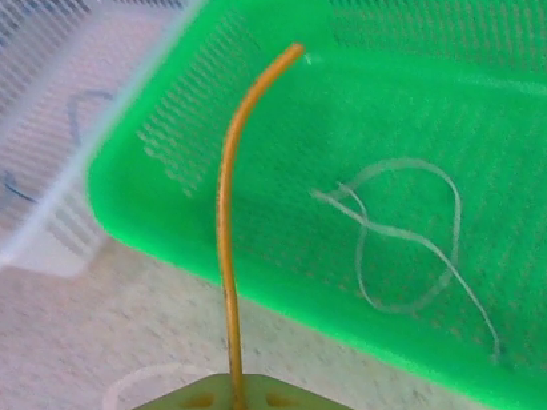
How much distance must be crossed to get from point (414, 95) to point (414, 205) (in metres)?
0.094

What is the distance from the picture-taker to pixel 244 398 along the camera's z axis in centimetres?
7.9

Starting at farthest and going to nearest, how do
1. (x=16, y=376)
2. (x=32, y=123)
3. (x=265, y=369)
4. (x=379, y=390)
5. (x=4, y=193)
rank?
(x=32, y=123) → (x=4, y=193) → (x=16, y=376) → (x=265, y=369) → (x=379, y=390)

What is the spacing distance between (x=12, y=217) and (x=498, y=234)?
0.380 meters

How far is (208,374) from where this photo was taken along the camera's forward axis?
1.079 ft

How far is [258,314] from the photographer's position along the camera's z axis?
1.119 ft

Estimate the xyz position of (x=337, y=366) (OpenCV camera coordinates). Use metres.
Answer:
(0.038, 0.096, 0.312)

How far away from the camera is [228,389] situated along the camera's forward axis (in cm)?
8.3

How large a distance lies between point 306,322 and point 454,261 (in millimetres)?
129

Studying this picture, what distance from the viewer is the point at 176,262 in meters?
0.264

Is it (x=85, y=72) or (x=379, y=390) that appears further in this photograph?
(x=85, y=72)

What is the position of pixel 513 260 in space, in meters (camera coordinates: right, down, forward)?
(0.139, 0.032, 0.314)

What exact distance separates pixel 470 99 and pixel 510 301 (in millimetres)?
150

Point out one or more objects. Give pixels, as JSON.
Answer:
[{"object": "whitish cable", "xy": [411, 233]}]

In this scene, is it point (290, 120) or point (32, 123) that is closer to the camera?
point (290, 120)

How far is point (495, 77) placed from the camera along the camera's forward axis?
0.375 metres

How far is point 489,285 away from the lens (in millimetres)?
309

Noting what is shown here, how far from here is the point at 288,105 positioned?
0.419 metres
